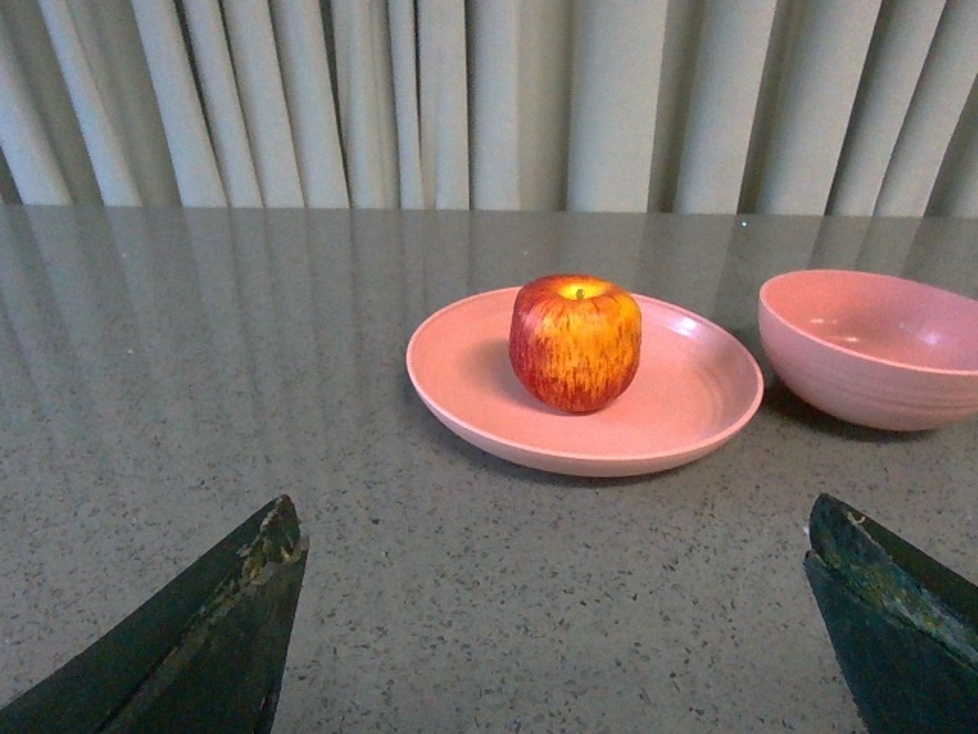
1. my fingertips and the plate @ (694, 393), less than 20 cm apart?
No.
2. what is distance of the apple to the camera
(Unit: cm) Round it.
30
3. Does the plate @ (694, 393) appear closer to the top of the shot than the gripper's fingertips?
Yes.
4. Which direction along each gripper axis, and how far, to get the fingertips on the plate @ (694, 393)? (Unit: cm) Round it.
11 to the right, 11 down and 22 forward
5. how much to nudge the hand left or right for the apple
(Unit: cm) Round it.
3 to the right
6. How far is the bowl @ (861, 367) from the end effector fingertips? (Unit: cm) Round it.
25
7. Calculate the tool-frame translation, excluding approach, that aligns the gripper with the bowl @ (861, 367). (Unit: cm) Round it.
17 to the right and 7 down
